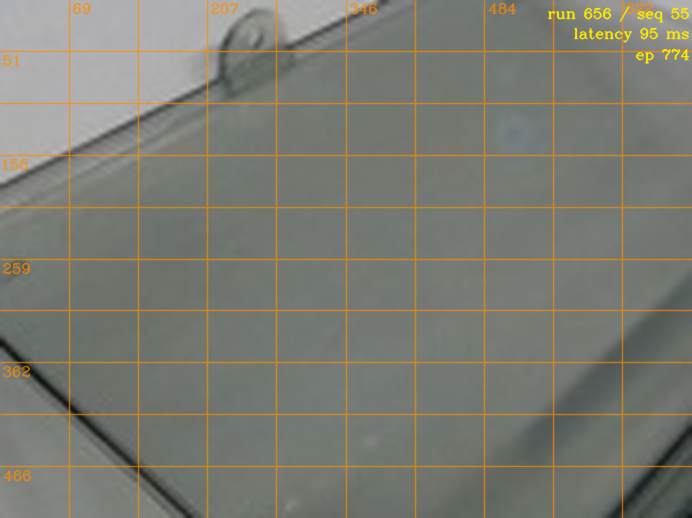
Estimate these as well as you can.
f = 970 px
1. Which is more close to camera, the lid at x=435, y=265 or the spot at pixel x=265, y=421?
The spot at pixel x=265, y=421.
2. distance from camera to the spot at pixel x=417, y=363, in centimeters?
19.1 centimetres.
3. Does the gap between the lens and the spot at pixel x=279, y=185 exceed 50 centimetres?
No.
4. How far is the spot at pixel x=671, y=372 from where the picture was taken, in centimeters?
20.8 centimetres.
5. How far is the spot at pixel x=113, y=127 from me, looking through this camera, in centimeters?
20.2 centimetres.
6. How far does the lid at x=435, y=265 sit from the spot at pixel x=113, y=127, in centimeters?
7.3 centimetres.
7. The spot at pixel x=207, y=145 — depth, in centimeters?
20.7 centimetres.
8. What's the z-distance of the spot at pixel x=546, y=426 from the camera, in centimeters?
19.1 centimetres.
